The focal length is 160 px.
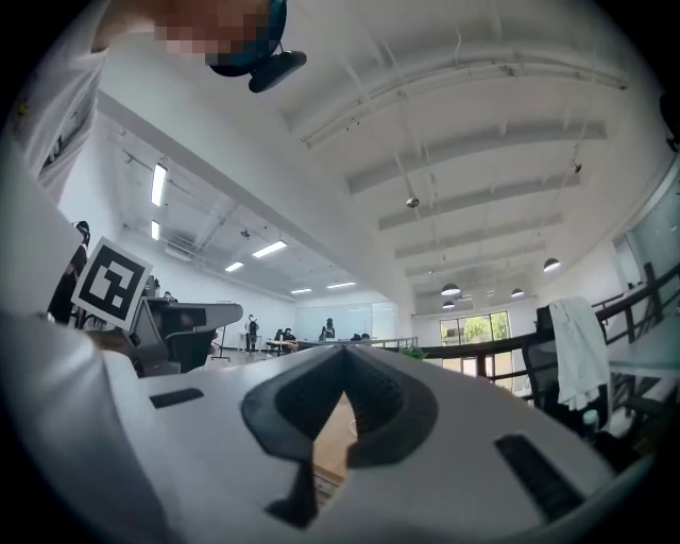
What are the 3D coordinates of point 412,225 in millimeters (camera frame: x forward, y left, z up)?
(3919, -1838, 1112)

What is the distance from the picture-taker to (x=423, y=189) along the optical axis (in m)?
2.854

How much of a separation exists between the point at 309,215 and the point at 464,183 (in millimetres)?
3135

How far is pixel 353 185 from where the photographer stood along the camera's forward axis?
281.5 cm

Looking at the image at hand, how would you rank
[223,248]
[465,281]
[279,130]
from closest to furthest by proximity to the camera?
[279,130]
[223,248]
[465,281]

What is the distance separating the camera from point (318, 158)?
7.253 ft

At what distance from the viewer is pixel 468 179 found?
2426 millimetres

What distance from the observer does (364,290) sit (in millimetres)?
6461

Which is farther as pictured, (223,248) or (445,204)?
(223,248)

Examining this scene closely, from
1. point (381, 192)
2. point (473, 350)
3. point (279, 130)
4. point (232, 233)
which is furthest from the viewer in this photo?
point (232, 233)

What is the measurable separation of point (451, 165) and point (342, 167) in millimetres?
1957

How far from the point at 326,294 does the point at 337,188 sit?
510.0cm

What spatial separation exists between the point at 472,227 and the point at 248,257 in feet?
25.260

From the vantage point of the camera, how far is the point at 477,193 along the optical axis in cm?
270.1

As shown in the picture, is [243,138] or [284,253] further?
[284,253]

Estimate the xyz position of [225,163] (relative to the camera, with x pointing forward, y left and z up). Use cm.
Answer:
(101.2, 97.1, 87.6)

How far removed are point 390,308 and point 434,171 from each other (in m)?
4.845

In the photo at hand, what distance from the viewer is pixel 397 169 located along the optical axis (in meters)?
2.377

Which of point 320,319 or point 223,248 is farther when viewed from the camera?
point 320,319

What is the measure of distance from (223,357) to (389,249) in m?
5.953

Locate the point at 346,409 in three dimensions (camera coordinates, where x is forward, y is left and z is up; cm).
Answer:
(61.8, -2.1, -67.7)

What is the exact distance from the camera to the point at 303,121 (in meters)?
1.614

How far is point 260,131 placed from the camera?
1.308 meters
